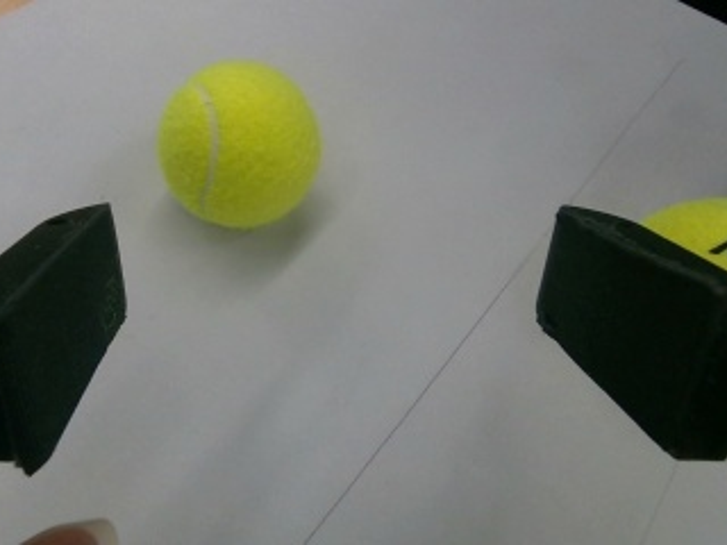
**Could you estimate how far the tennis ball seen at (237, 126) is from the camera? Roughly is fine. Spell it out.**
Seven inches

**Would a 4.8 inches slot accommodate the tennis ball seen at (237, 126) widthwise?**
Yep

